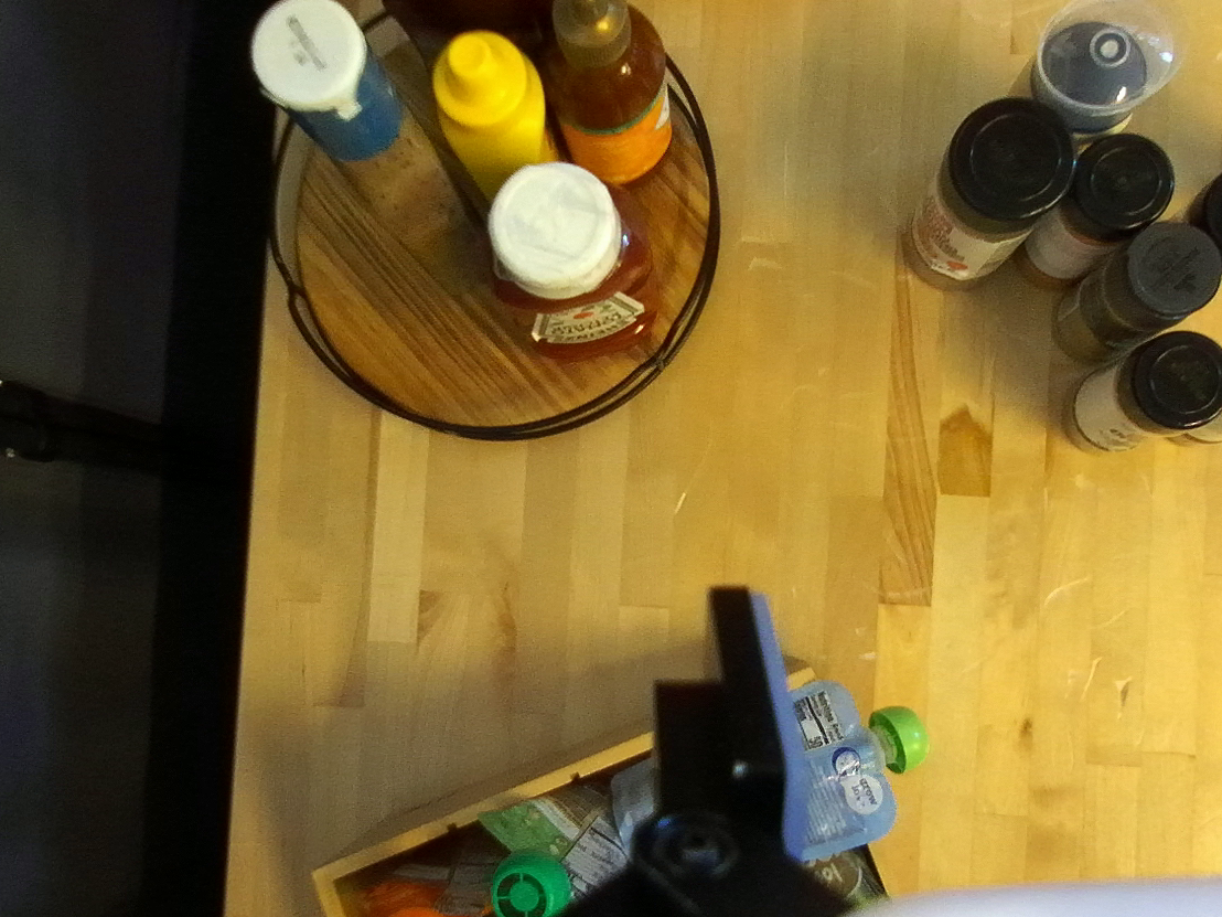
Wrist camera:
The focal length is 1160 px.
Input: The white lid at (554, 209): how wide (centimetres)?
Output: 5.4 centimetres
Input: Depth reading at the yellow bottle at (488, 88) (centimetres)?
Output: 48.2 centimetres
